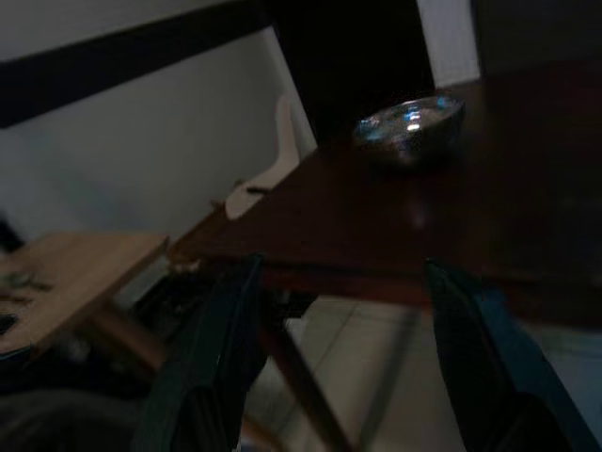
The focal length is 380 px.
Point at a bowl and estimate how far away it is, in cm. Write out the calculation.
Location: (417, 140)
Edge pixels: (357, 144), (461, 124)
Size in the image = sqrt((461 - 357)**2 + (144 - 124)**2) = 106 px
Physical size ~ 13.9 cm
Depth = focal length * physical size / size in the image = 380 * 13.9 / 106 = 49.8 cm
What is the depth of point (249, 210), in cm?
64.2
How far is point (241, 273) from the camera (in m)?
0.097
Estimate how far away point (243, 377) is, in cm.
8.3
